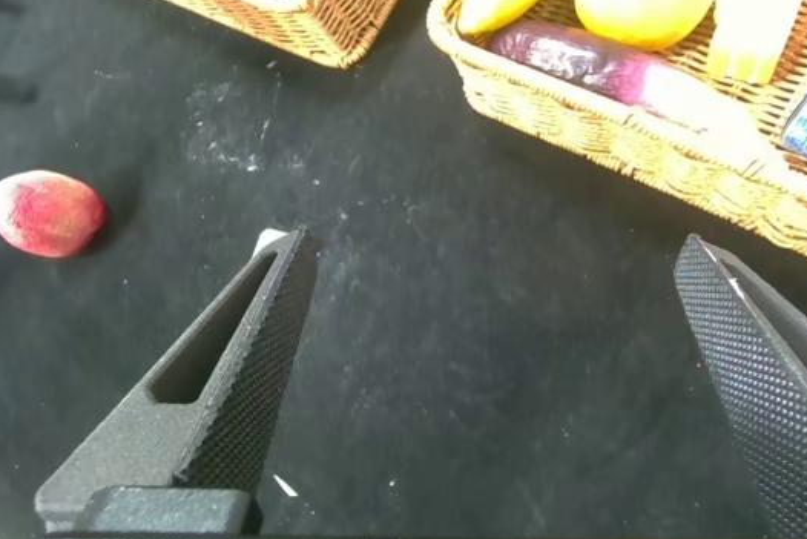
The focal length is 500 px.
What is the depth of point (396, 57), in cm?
36.6
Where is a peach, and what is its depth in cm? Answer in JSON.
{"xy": [43, 212], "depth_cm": 38.7}
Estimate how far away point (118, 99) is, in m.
0.47
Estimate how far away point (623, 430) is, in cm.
25.5
